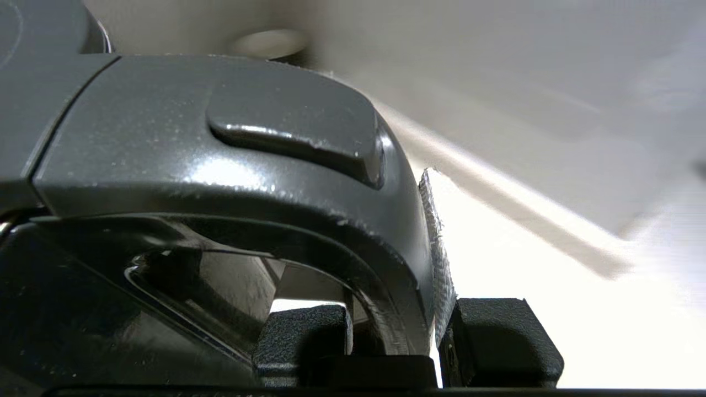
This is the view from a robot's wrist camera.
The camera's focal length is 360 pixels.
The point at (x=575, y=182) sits 345mm from the camera.
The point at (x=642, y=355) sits 325mm from the camera.
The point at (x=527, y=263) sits 384mm from the camera.
